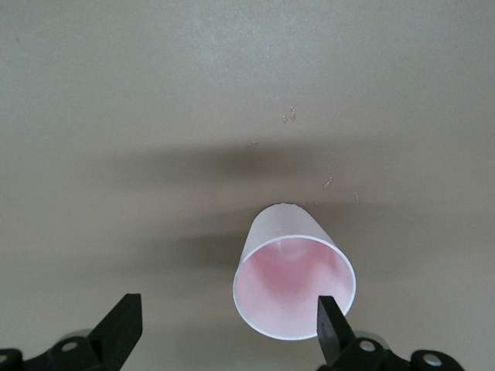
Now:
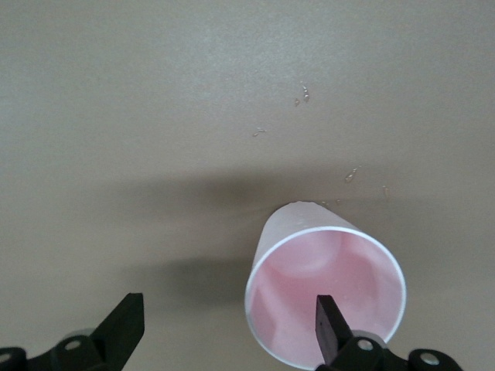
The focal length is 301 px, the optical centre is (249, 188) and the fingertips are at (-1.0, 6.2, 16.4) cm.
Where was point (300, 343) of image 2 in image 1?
[275, 318]
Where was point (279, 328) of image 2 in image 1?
[259, 306]
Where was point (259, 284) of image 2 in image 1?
[246, 273]
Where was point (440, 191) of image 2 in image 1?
[400, 199]
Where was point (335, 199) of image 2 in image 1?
[313, 202]
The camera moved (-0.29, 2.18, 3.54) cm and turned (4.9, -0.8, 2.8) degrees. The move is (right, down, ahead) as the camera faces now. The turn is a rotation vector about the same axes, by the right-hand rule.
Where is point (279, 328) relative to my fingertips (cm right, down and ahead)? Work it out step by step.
In image 1: (259, 306)
Lens distortion: small
With the camera's turn undone = (259, 306) rotated by (-4.9, 0.8, -2.8) degrees = (270, 336)
Shift in x = 270 − 279 = -9 px, too small to triangulate
Depth ≈ 16.4 cm
Right of the camera = (x − centre x) × depth ÷ focal length = (279 − 249) × 16.4 ÷ 301 = 1.6 cm
Down from the camera = (y − centre y) × depth ÷ focal length = (328 − 188) × 16.4 ÷ 301 = 7.6 cm
From the fingertips = (right, down, depth) − fingertips = (1.6, 7.6, 16.4) − (-1.0, 6.2, 16.4) = (2.6, 1.4, 0.0) cm
Would closing now pinch that exact spot? maybe
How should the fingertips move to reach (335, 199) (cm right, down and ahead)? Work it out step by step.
In image 1: (313, 202)
Lens distortion: small
With the camera's turn undone = (313, 202) rotated by (-4.9, 0.8, -2.8) degrees = (319, 225)
Shift in y = 225 − 199 = 26 px
Pixels from centre = 225 − 188 = 37 px
Depth = (focal length × move down − pixels from centre × move ahead) ÷ shift = (301 × 2.18 − 37 × 3.54) ÷ 26 = (656.18 − 130.98) ÷ 26 = 525.2 ÷ 26 = 20.2 cm
Right of the camera = (x − centre x) × depth ÷ focal length = (335 − 249) × 20.2 ÷ 301 = 5.8 cm
Down from the camera = (y − centre y) × depth ÷ focal length = (199 − 188) × 20.2 ÷ 301 = 0.7 cm
From the fingertips = (right, down, depth) − fingertips = (5.8, 0.7, 20.2) − (-1.0, 6.2, 16.4) = (6.8, -5.5, 3.8) cm
Would closing now pinch that exact spot? no
